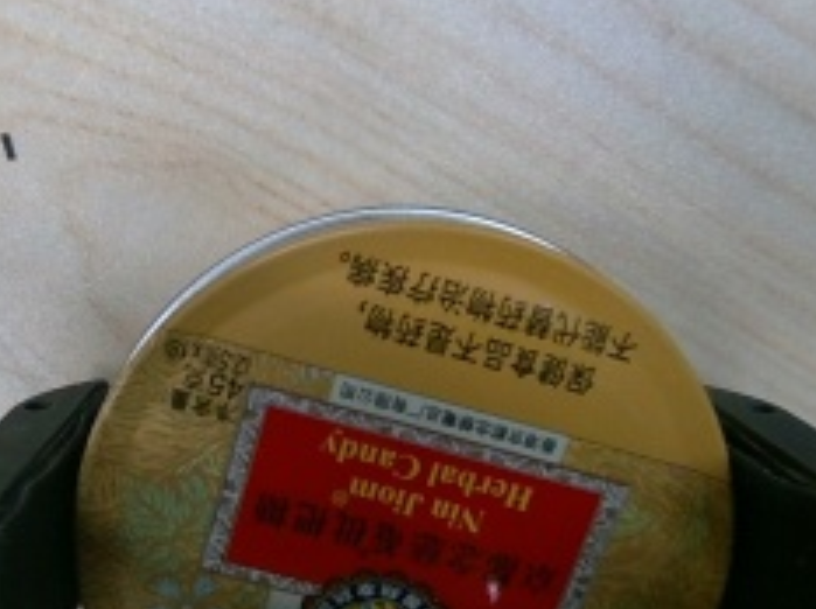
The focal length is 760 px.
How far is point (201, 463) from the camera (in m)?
0.068
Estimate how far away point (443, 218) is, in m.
0.065
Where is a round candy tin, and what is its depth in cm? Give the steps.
Position in the image: (404, 519)
Endpoints: (82, 502), (726, 502)
Size in pixels = 726 - 82 = 644 px
Physical size: about 5.9 cm
Depth = focal length * physical size / size in pixels = 760 * 5.9 / 644 = 7.0 cm
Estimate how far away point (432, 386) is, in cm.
6.6
